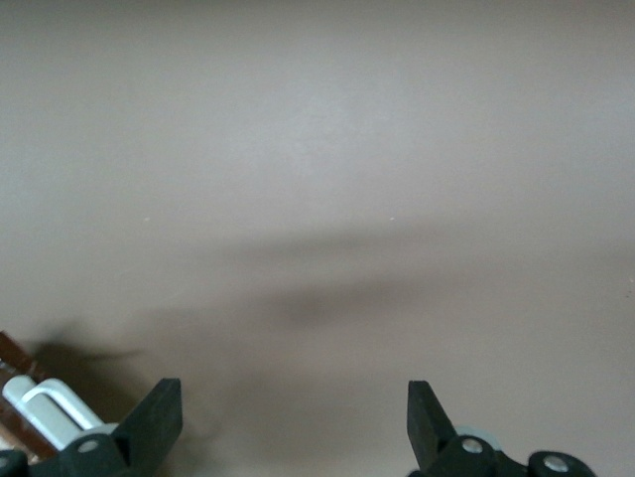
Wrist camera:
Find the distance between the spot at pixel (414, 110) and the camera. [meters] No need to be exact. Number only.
0.49

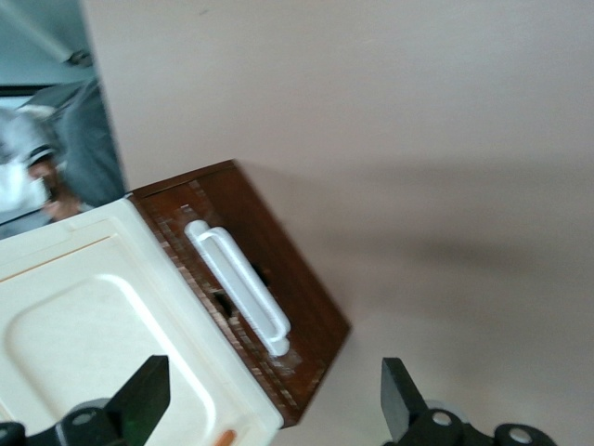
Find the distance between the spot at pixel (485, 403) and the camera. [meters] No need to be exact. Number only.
0.56

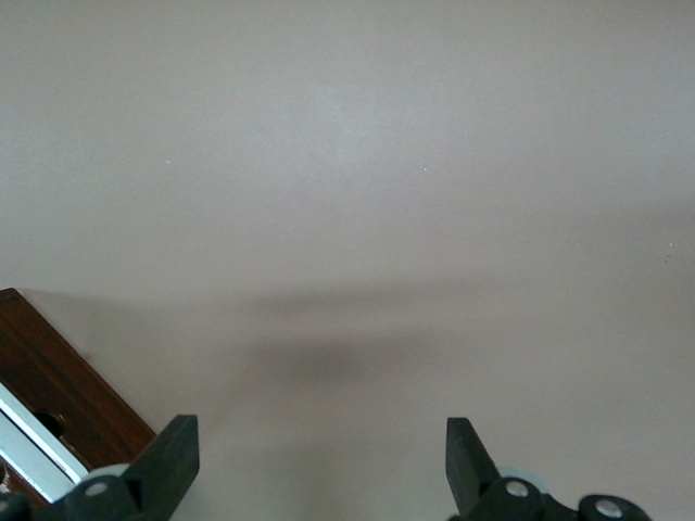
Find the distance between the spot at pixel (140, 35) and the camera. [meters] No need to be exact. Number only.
0.51

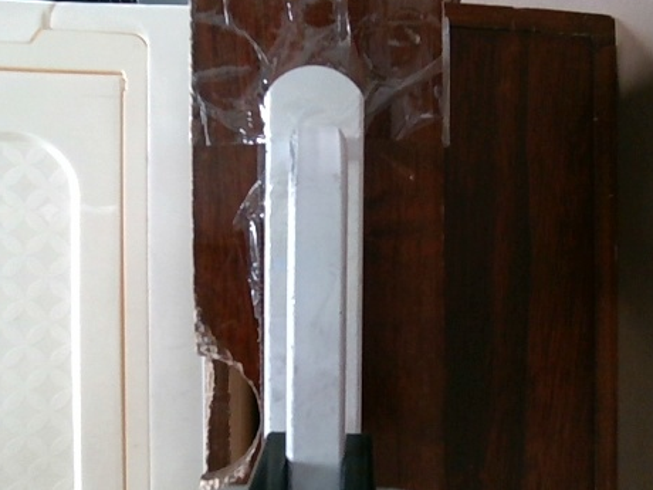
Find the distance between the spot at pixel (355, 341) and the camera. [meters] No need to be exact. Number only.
0.16

